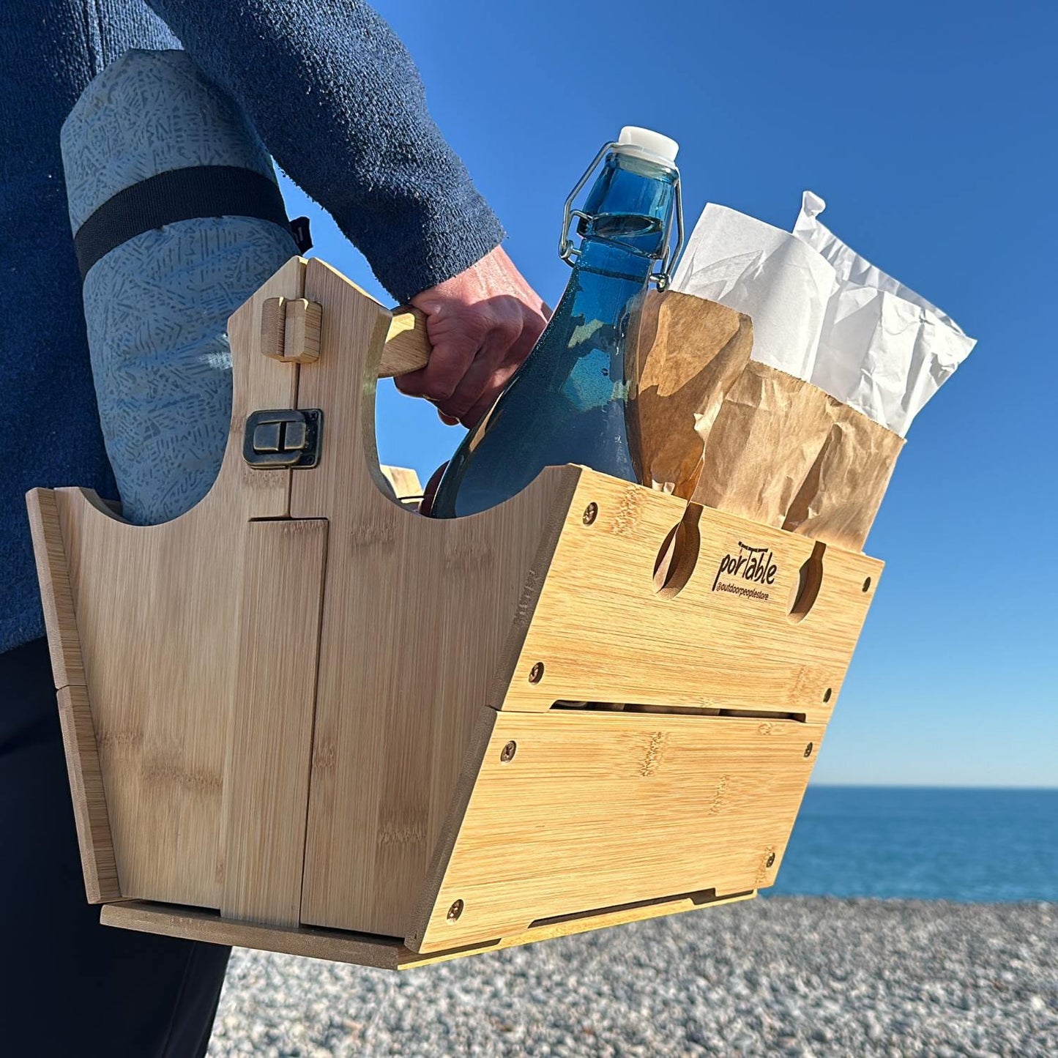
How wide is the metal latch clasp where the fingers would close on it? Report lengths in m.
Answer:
Somewhere near 0.043 metres.
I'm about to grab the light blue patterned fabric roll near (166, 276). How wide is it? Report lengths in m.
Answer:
Somewhere near 0.120 metres.
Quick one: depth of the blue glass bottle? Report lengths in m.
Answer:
It's about 0.974 metres away.
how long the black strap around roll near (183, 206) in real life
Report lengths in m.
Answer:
Probably 0.116 metres.
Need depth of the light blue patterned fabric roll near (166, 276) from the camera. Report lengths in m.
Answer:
0.959 metres or so.
